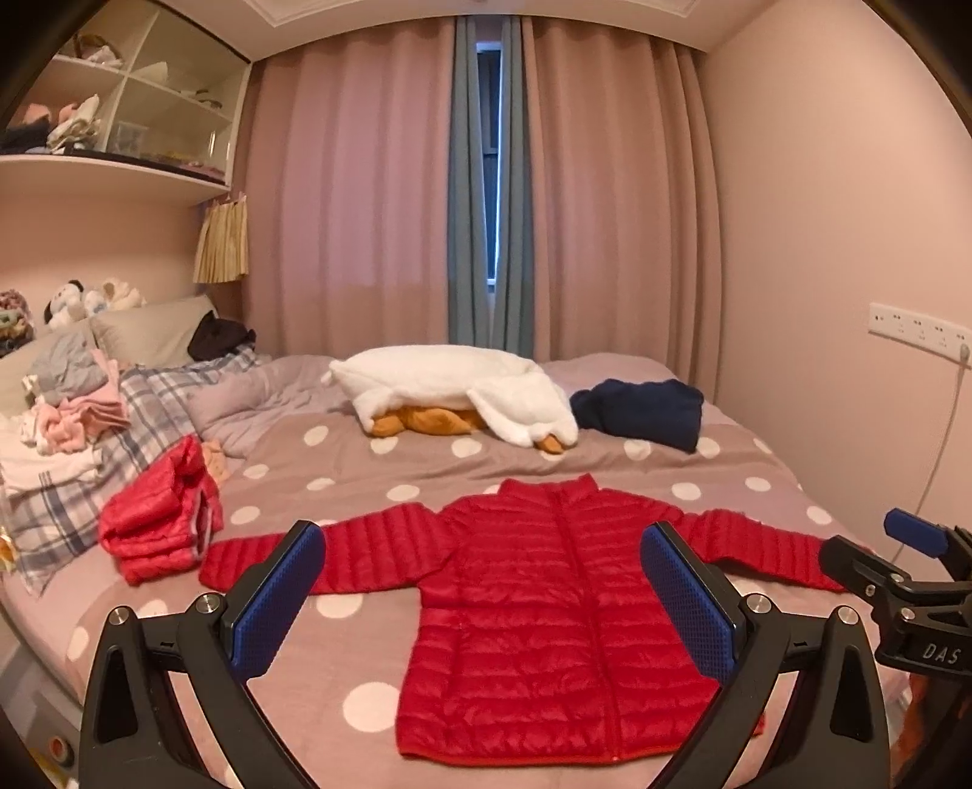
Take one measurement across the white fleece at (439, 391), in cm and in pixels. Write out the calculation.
True size ≈ 57.5 cm
Edges: (337, 383), (569, 403)
Size in the image = √((569 − 337)² + (403 − 383)²) = 233 px
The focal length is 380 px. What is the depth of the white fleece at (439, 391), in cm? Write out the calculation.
Depth = focal length × true size ÷ size in the image = 380 × 57.5 ÷ 233 = 93.8 cm
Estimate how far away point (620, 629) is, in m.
0.377
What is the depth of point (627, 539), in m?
0.550
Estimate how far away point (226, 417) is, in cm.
90.9
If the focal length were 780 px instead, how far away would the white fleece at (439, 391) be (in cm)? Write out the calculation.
Depth = focal length × true size ÷ size in the image = 780 × 57.5 ÷ 233 = 192.5 cm
